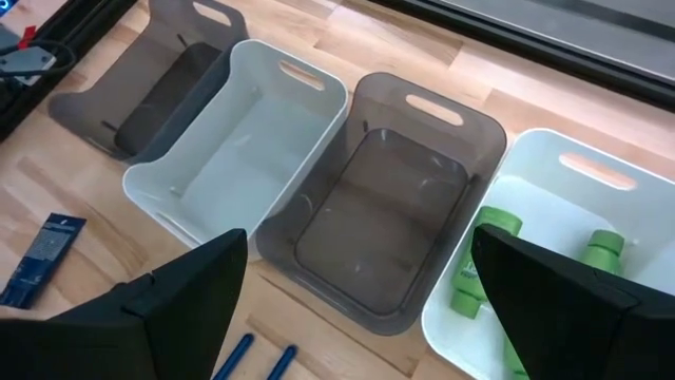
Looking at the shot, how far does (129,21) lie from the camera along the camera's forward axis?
0.494 metres

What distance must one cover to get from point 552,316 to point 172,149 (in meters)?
0.345

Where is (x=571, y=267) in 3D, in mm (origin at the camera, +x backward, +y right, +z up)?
(-76, 52, -17)

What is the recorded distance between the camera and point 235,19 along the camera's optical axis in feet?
1.204

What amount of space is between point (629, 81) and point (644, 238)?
6.91 inches

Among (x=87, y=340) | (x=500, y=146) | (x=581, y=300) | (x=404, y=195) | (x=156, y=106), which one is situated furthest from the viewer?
(x=156, y=106)

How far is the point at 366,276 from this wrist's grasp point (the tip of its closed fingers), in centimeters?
22.9

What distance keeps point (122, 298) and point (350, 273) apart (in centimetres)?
27.9

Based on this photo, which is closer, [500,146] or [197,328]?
[197,328]

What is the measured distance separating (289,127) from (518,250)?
1.107ft

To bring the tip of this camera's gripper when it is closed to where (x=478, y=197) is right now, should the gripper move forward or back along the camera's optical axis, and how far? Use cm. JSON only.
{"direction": "forward", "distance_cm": 18.7}

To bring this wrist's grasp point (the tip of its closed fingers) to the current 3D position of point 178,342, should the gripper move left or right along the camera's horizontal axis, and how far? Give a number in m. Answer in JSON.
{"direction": "left", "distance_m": 0.042}

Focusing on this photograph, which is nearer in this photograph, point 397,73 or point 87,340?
point 87,340

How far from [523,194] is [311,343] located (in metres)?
0.247

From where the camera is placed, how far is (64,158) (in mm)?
425

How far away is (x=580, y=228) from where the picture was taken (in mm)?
315

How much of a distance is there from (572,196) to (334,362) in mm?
265

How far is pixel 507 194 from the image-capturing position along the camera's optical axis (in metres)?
0.335

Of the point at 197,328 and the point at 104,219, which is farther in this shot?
the point at 104,219

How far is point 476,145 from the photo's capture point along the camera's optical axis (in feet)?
1.051

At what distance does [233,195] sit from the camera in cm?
37.5

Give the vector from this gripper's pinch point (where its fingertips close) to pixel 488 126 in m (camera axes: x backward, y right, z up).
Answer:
(-0.178, 0.118, 0.071)

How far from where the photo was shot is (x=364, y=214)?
35.0cm

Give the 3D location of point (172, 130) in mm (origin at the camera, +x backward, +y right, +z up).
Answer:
(-335, -159, 57)

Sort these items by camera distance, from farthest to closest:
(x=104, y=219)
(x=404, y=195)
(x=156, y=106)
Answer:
(x=156, y=106)
(x=104, y=219)
(x=404, y=195)

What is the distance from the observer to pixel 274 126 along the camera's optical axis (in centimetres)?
39.9

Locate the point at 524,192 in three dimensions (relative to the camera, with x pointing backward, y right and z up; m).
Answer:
(-0.334, 0.184, -0.004)
